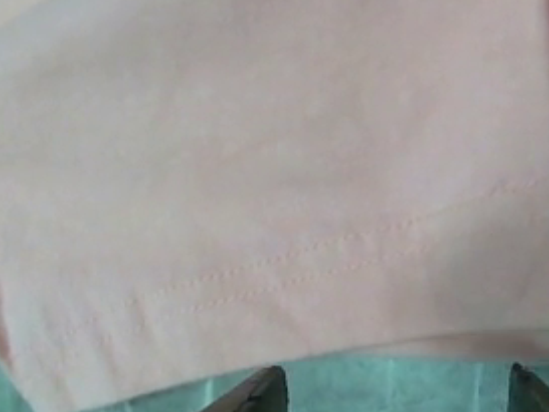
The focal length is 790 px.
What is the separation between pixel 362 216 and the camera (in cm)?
18.2

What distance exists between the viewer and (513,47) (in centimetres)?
14.5

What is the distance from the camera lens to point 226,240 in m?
0.20

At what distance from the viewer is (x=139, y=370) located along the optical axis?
217 mm

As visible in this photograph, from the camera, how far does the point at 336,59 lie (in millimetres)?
172

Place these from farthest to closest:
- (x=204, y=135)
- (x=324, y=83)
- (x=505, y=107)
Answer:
(x=204, y=135), (x=324, y=83), (x=505, y=107)

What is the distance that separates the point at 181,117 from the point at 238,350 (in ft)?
0.19

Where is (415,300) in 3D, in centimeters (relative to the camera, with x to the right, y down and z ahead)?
(3.1, 2.1, 17.1)

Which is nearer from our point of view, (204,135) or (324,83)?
(324,83)

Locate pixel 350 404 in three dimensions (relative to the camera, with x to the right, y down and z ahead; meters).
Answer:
(0.019, 0.050, 0.196)

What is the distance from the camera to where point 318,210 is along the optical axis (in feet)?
0.62

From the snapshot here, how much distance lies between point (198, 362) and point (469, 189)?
0.09 meters

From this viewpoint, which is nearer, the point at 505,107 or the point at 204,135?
the point at 505,107

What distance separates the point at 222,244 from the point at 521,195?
8.5 centimetres

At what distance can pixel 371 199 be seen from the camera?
0.590ft

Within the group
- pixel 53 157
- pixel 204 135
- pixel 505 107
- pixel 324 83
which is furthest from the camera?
pixel 53 157

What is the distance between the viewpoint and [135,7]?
190 mm

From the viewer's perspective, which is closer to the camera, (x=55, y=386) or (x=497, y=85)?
(x=497, y=85)

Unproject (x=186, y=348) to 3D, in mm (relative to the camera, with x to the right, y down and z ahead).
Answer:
(-22, 37, 209)

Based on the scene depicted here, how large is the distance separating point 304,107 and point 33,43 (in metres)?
0.07

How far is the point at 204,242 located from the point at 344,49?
0.07 meters

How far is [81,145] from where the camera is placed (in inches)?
8.60

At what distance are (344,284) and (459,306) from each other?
3.2 cm
